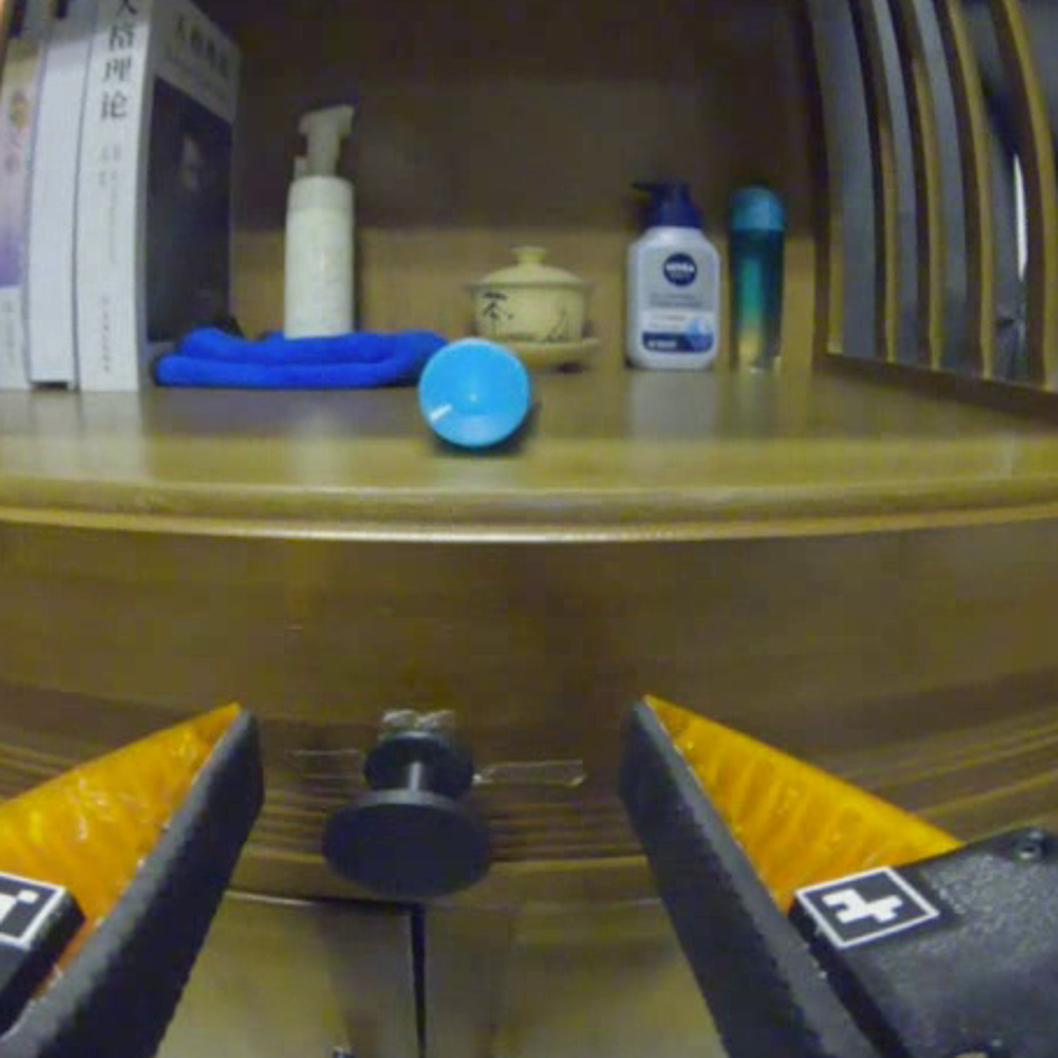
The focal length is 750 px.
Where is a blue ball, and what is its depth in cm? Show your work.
Location: (474, 390)
Edge pixels: (418, 396), (534, 396)
Apparent size = 534 − 418 = 116 px
Actual size ≈ 3.4 cm
Depth = focal length × actual size ÷ apparent size = 750 × 3.4 ÷ 116 = 22.0 cm
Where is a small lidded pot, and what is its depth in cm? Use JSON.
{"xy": [532, 301], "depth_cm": 44.2}
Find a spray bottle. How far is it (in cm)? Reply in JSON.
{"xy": [322, 227], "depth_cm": 46.7}
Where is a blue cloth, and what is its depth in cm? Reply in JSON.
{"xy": [299, 357], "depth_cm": 39.0}
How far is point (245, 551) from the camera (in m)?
0.151
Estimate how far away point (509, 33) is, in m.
0.481
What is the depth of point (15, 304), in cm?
37.9
